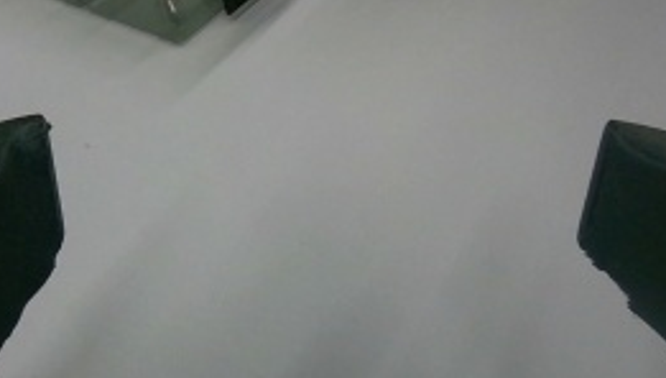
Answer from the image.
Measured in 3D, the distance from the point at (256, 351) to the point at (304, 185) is 5.4 cm.
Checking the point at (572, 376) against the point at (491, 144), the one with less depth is the point at (572, 376).
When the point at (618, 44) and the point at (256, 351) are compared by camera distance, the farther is the point at (618, 44).
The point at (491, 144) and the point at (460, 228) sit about 3.4 cm from each other.
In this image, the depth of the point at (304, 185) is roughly 17.1 cm.
